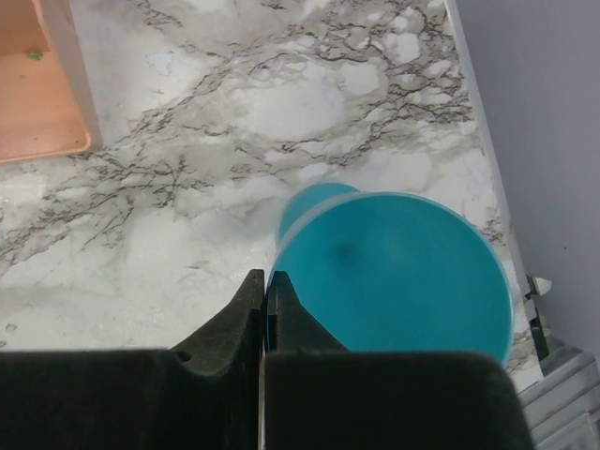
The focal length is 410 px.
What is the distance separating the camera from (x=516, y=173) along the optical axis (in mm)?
387

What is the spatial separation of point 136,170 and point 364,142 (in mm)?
163

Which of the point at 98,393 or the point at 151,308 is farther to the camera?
the point at 151,308

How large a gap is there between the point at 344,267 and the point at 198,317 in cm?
15.1

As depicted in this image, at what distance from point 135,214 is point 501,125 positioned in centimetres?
32.4

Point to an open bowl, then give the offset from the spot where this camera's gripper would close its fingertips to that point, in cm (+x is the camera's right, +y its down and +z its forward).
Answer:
(393,272), offset (4.9, 0.0, 2.4)

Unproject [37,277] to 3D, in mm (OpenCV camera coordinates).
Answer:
(-167, 34, 251)

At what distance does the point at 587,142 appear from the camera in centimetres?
31.6

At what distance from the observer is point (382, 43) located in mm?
301

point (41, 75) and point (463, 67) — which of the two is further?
point (463, 67)

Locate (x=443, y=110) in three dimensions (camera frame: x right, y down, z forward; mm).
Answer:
(114, -91, 325)

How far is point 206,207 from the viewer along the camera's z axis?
278mm

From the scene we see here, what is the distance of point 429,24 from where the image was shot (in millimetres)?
311

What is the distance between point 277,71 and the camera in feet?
0.918

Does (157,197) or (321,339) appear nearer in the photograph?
(321,339)

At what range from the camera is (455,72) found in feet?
1.061

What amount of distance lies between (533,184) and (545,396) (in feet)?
0.700

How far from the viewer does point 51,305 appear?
25.6 centimetres
